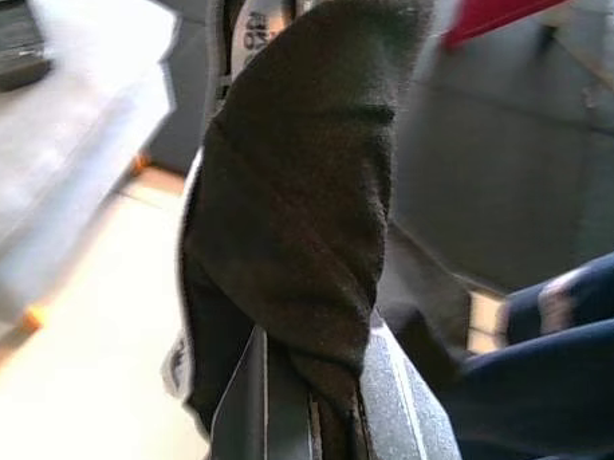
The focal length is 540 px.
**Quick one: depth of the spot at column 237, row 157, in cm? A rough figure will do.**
about 8 centimeters

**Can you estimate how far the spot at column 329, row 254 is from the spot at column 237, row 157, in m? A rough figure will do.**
about 0.02 meters

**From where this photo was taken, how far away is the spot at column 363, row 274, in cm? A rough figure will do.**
about 8 centimeters

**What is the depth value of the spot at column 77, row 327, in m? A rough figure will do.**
about 0.85 meters

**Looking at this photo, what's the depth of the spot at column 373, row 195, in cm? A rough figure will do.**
about 8 centimeters

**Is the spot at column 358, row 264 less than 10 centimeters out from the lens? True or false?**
true

